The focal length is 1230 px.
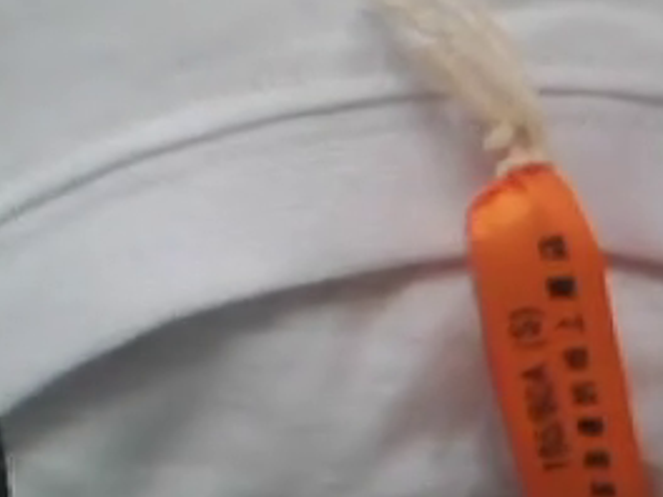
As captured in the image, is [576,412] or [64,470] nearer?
[576,412]

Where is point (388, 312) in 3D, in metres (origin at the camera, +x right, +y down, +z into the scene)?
(0.007, 0.007, 0.143)

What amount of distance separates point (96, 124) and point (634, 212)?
0.199ft

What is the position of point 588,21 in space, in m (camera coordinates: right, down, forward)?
(0.028, -0.025, 0.132)

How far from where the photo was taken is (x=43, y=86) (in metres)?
0.139

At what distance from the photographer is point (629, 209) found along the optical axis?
0.450ft

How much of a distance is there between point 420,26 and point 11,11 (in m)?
0.044

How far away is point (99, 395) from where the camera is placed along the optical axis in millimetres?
149

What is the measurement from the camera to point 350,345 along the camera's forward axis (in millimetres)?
145

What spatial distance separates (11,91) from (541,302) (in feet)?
0.204

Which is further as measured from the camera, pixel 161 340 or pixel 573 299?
pixel 161 340

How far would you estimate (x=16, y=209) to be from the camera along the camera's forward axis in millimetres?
143

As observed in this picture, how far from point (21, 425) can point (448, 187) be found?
5.6 cm

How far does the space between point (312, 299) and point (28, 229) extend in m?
0.032

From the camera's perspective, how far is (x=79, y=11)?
13.7 cm

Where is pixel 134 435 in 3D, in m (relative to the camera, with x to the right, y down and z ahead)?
(-0.023, 0.022, 0.150)

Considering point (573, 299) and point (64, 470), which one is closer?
point (573, 299)

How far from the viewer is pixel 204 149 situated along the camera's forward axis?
5.50 inches

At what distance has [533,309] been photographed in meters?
0.123

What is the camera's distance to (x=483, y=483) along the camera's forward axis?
0.486ft

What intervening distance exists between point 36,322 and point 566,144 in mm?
63
